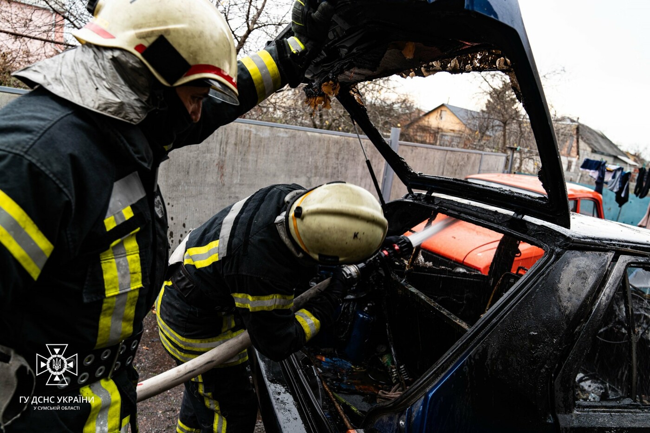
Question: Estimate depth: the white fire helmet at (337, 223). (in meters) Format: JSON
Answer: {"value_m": 1.27}

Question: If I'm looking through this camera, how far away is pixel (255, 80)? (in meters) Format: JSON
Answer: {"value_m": 1.39}

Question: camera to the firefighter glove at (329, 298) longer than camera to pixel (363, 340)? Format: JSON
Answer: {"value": false}

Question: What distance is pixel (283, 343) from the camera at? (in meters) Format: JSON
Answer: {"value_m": 1.36}

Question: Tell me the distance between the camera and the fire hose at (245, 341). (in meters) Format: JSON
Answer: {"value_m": 1.47}

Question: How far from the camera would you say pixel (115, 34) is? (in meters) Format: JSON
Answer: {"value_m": 0.97}

